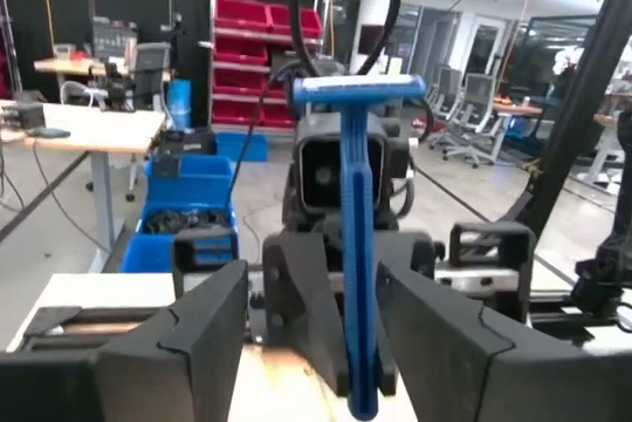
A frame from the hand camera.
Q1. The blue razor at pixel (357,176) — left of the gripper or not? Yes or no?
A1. No

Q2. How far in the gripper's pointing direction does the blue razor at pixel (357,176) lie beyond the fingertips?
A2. 1.8 centimetres

